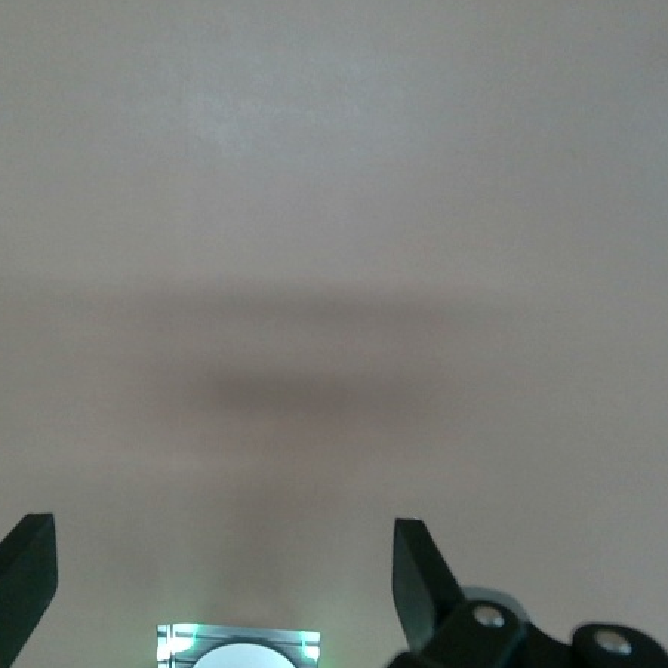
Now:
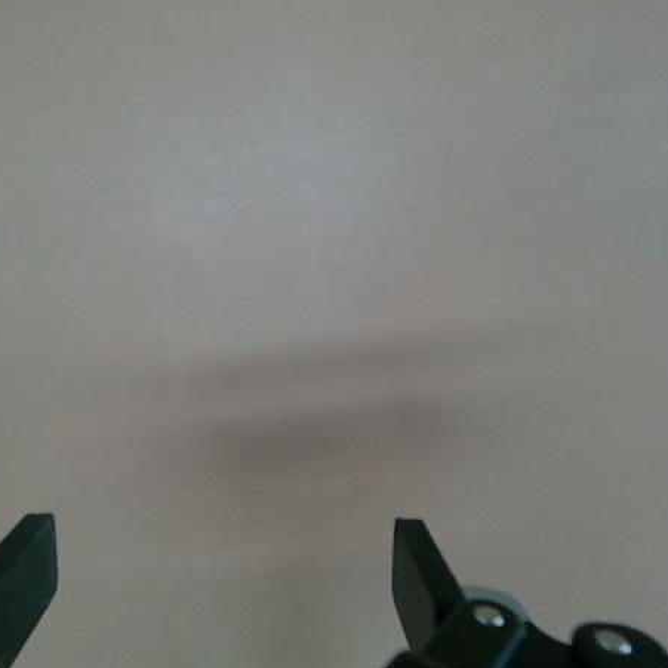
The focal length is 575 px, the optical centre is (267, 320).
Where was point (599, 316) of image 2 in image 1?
[615, 290]
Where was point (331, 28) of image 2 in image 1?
out of view
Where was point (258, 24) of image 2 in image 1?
out of view
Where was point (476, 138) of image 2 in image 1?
[535, 83]
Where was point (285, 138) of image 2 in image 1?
[337, 47]
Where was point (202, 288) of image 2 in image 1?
[223, 191]
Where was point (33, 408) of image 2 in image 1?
[31, 286]
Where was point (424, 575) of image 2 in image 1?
on the gripper
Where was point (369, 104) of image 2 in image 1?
[433, 25]
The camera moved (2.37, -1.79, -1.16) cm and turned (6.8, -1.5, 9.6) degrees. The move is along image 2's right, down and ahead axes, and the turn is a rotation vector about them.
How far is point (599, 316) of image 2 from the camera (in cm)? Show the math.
In image 1: (615, 290)
Lens distortion: small
Without the rotation = (615, 290) rotated by (-6.8, 1.5, -9.6) degrees = (630, 298)
Parallax in x = 630 - 599 = 31 px
Pixels from centre = 630 - 267 = 363 px
Depth = (focal length × move right - pixels from centre × move ahead) / parallax = (575 × 2.37 - 363 × (-1.16)) / 31 = (1362.75 - (-421.08)) / 31 = 1783.83 / 31 = 57.5 cm
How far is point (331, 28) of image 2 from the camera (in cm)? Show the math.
In image 1: out of view, so can't triangulate
Estimated depth ≈ 55.5 cm
